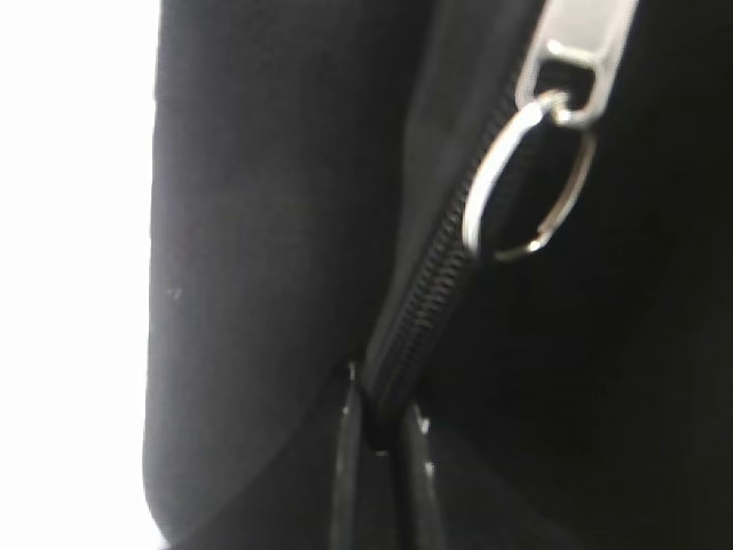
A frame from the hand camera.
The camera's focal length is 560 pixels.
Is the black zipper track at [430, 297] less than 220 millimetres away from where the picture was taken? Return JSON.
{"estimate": true}
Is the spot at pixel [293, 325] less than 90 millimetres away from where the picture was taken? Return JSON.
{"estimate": false}
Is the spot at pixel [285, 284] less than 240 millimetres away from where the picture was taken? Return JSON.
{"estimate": true}
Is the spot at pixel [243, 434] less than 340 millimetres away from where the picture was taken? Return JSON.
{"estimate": true}
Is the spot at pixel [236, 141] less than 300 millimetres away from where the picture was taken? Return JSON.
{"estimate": true}
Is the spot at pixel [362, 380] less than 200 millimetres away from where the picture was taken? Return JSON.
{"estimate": true}
